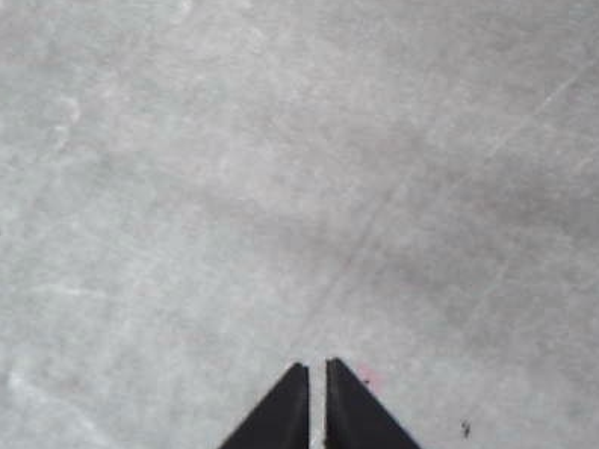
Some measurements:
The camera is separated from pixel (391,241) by 25 cm.
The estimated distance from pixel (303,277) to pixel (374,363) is 4 cm.
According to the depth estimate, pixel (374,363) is 25 cm from the camera.
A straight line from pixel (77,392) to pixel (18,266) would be 6 cm long.
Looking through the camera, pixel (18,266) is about 27 cm away.
